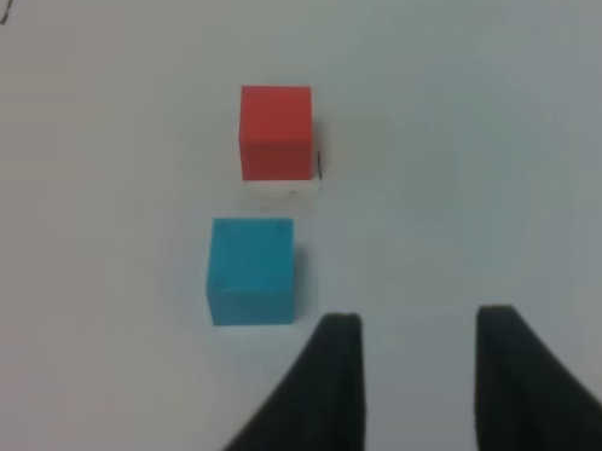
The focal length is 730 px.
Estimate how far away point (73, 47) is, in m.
0.489
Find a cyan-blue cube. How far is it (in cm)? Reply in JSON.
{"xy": [249, 284], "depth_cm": 35.3}
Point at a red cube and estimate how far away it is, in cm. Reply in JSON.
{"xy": [277, 113], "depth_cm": 41.7}
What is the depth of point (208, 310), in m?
0.381
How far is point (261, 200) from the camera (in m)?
0.428
